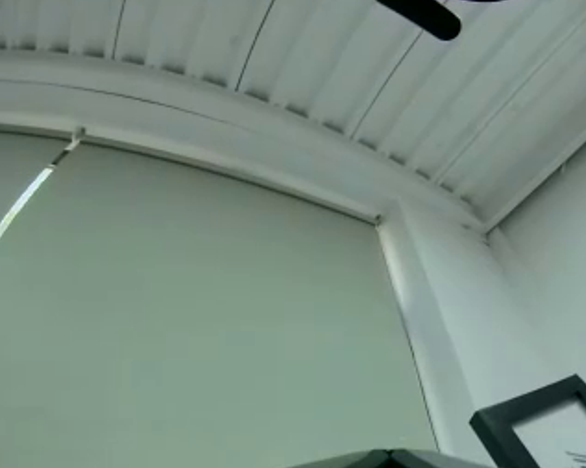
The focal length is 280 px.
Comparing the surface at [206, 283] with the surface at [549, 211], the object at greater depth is the surface at [549, 211].
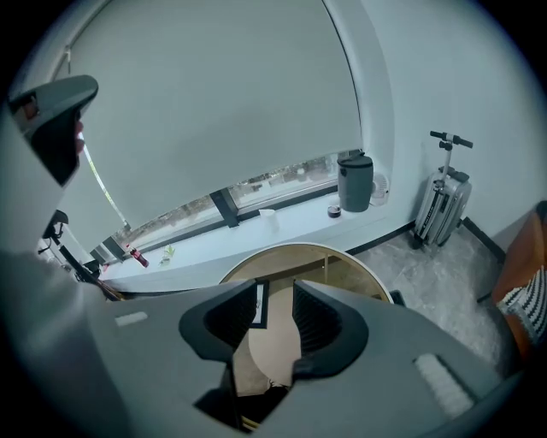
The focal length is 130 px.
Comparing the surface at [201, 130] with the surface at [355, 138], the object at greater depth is the surface at [355, 138].
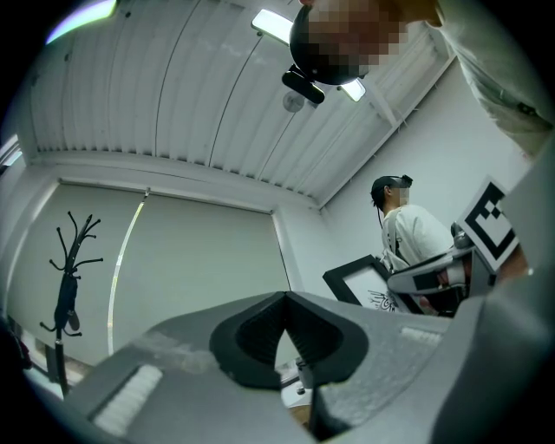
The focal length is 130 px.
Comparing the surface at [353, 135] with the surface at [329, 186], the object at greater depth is the surface at [329, 186].
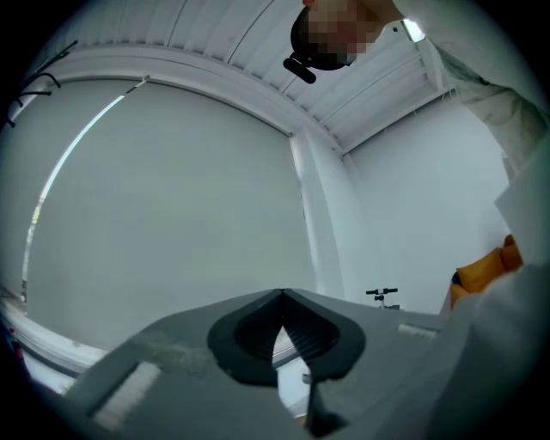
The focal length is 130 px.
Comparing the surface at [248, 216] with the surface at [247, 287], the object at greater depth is the surface at [248, 216].
